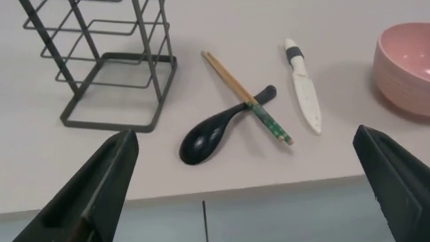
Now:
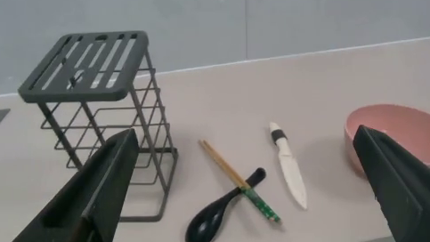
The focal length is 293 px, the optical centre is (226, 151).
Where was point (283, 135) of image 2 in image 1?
[300, 53]
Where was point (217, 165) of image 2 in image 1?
[221, 79]
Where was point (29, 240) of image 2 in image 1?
on the gripper
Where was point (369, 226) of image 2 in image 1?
hidden
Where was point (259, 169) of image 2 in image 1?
[269, 87]
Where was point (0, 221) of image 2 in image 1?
out of view
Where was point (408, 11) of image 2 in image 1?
out of view
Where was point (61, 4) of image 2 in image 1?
out of view
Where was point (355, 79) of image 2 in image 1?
[388, 2]
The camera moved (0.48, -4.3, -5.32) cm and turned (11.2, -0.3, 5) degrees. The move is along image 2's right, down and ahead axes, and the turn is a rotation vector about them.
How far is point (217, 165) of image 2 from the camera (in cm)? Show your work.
Same point in image 1: (221, 79)
Lens distortion: small
Corrected for the turn = (221, 79) rotated by (-11.2, 0.3, -5) degrees = (219, 138)
Disparity in y = 138 - 165 = -27 px
Pixels from centre = 138 - 151 = -13 px
Depth = (focal length · move down - pixels from centre · move ahead) / disparity = (293 · (-4.3) - (-13) · (-5.32)) / (-27) = (-1259.9 - 69.16) / (-27) = -1329.06 / (-27) = 49.2 cm
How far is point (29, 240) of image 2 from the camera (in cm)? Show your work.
Same point in image 1: it moves with the camera, so can't triangulate
Depth by eye ≈ 7.3 cm
